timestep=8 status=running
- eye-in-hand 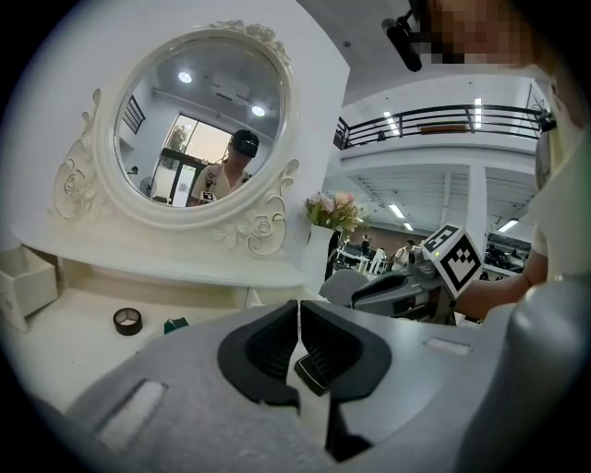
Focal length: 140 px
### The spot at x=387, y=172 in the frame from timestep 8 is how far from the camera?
7.1 feet

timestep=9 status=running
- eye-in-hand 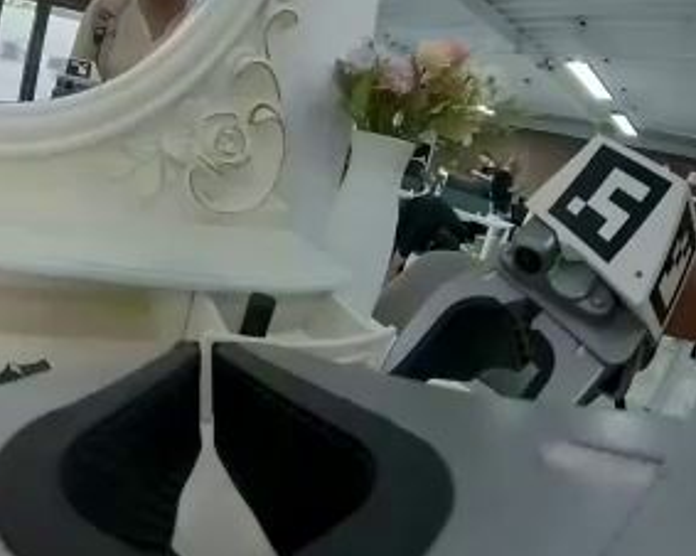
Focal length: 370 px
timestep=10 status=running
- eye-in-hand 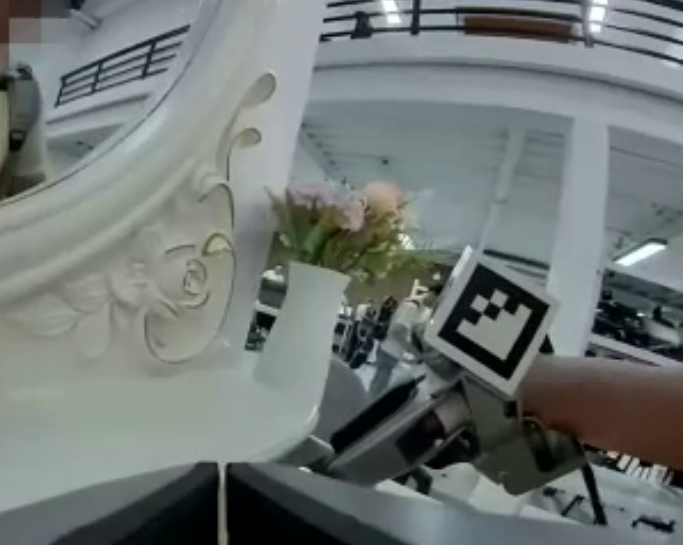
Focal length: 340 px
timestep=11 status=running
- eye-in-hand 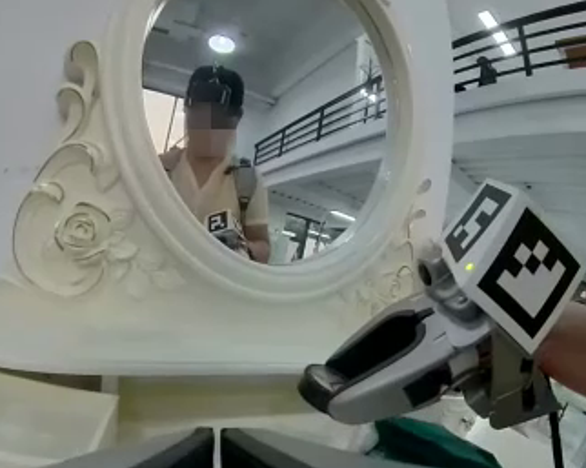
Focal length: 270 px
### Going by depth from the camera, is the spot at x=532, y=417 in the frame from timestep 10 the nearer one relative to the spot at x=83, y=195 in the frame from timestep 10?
No

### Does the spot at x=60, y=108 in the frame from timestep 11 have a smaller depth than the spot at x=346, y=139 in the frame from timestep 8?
Yes

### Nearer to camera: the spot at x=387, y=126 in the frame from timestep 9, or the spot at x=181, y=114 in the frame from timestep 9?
The spot at x=181, y=114 in the frame from timestep 9

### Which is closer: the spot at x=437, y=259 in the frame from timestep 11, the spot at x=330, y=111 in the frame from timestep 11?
The spot at x=437, y=259 in the frame from timestep 11

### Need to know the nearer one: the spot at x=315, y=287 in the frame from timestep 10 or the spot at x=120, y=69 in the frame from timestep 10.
The spot at x=315, y=287 in the frame from timestep 10

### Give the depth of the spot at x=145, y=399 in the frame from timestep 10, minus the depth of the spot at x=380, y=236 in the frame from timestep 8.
-14.0 feet

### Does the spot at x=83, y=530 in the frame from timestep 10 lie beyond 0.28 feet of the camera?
No

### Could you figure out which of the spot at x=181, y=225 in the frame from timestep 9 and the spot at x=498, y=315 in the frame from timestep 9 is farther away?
The spot at x=181, y=225 in the frame from timestep 9

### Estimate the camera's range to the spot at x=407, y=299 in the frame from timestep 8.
0.5 feet

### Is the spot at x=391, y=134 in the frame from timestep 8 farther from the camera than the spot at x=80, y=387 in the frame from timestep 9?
Yes

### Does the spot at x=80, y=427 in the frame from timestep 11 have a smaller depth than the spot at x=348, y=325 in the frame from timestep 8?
No

